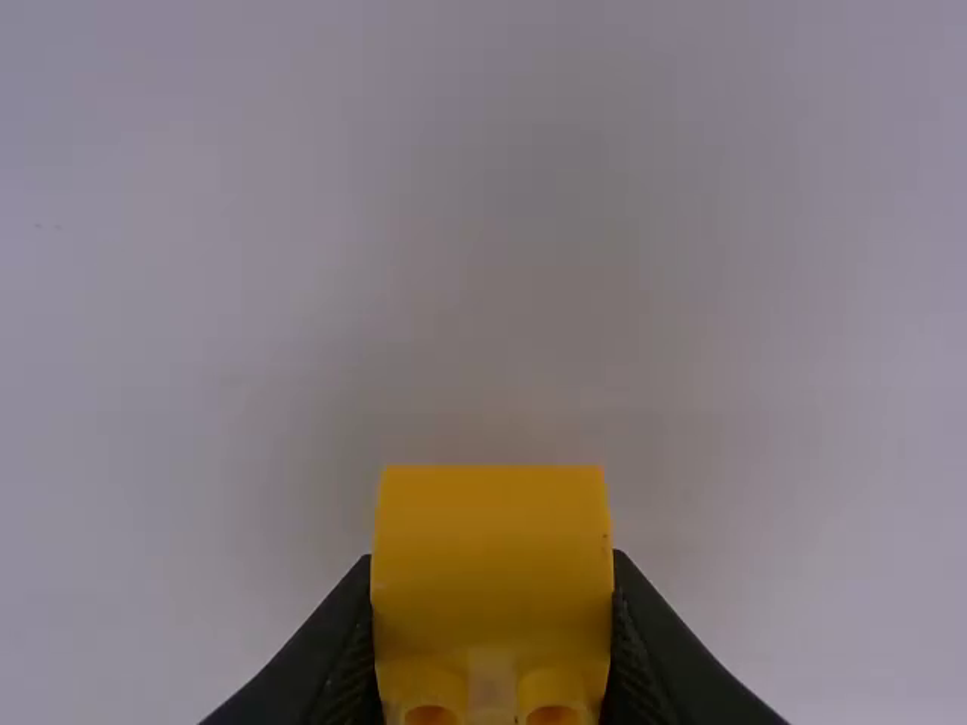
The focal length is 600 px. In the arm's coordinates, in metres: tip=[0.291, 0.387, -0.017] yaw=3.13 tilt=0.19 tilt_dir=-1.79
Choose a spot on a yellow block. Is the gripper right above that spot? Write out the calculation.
Yellow block: pixel (490, 550)
Where the gripper would land: (489, 586)
Offset right in the image ≈ 0.000 m
Offset up in the image ≈ 0.014 m
Image right, in the arm's axes = (cos(yaw), sin(yaw)) = (cos(3.13), sin(3.13)) = (-1.000, 0.012)
Image up, in the arm's axes = (-sin(yaw), cos(yaw)) = (-0.012, -1.000)
Move = offset right × image right + offset up × image up = 0.000 × (-1.000, 0.012) + 0.014 × (-0.012, -1.000) = (0.000, -0.014) m
Goal = tip + move = (0.291, 0.387) + (0.000, -0.014) = (0.291, 0.373) m
Distance to move = √(0.000² + (-0.014)²) = 0.014 m
Lined up (within 0.02 m)? 0.014 < 0.02, so yes
